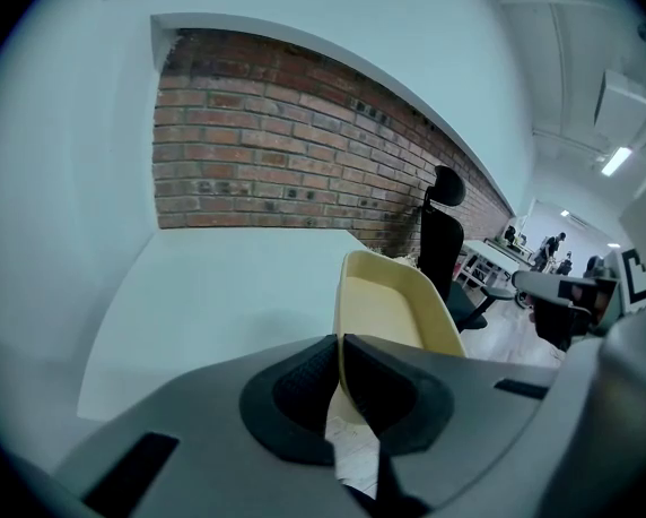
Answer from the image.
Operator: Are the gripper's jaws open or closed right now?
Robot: The jaws look closed or nearly closed, with their tips meeting at the edge of something.
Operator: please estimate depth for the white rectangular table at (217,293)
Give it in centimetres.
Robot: 34.6 centimeters
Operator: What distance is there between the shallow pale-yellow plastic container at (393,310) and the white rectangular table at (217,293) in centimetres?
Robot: 35.5 centimeters
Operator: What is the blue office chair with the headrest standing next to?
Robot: The office chair with the headrest is black, not blue, and it stands near the brick wall.
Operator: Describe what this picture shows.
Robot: A gripper with black fingers is at the edge of a pale-yellow plastic container beside a white table, with a brick wall, a black office chair and a busy room in the background.
